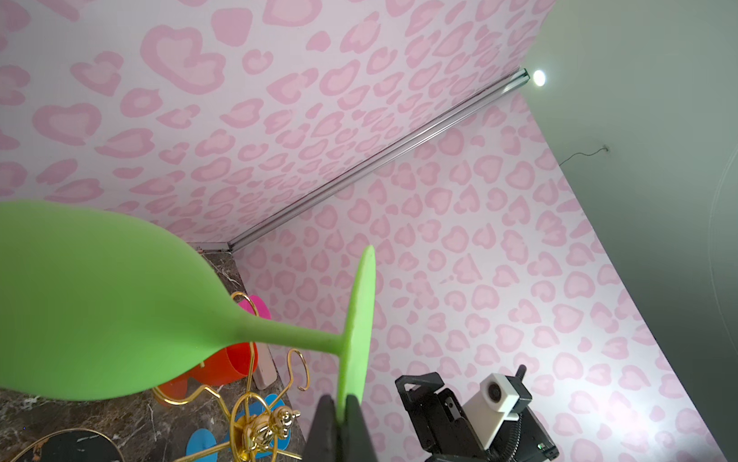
The spot at pixel (48, 70) sits 0.237 metres from the camera.
The spot at pixel (200, 6) sits 0.269 metres from the camera.
Seen from the camera, the spot at pixel (412, 340) lies at a depth of 0.900 metres.
The estimated depth of the spot at pixel (60, 371) from the camera is 0.099 metres.
